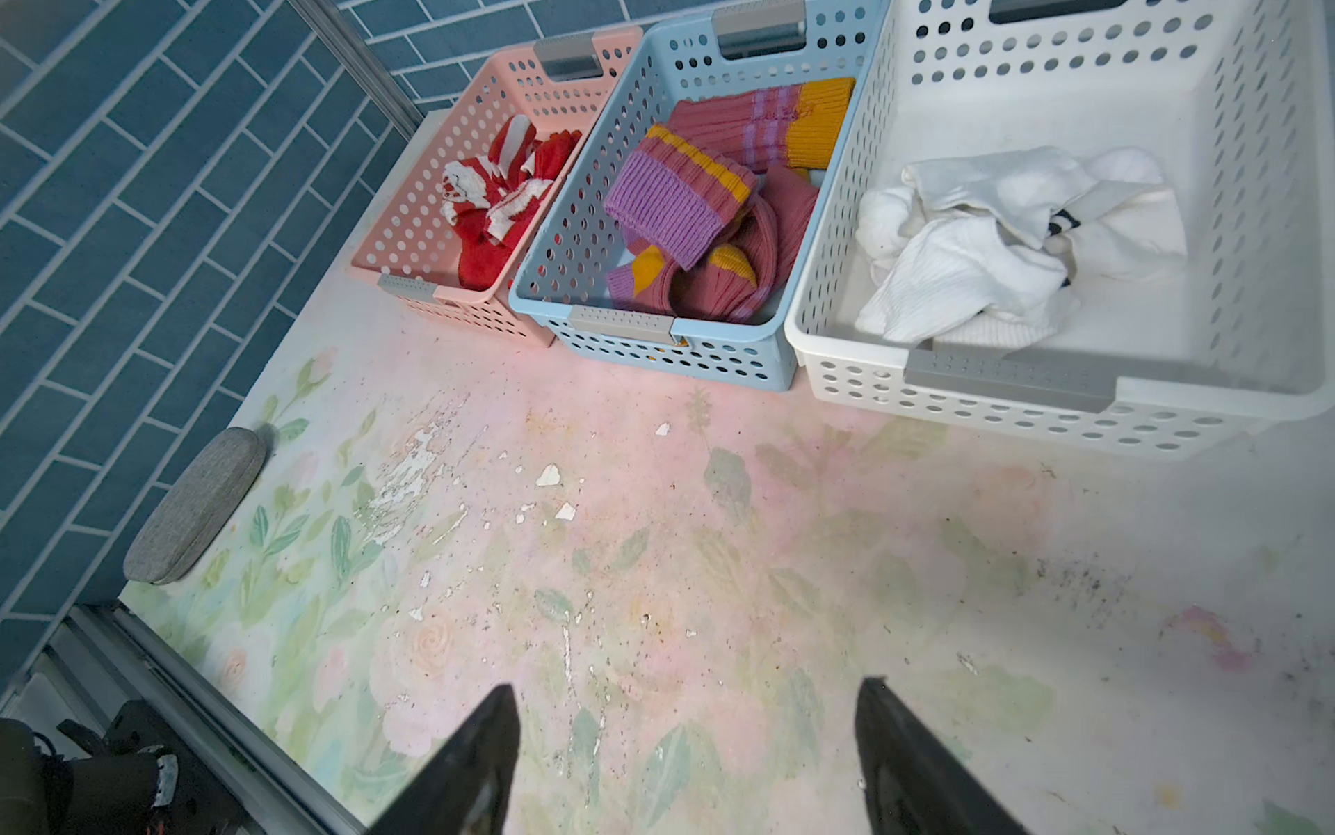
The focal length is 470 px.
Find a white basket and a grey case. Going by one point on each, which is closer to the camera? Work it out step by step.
White basket: at (1069, 80), depth ≈ 34.7 cm
Grey case: at (195, 506), depth ≈ 47.6 cm
Depths: 34.7 < 47.6
Answer: white basket
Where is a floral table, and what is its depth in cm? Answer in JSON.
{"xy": [722, 550], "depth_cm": 30.9}
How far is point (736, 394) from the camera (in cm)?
35.0
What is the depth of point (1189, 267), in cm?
28.2
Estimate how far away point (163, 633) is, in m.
0.463
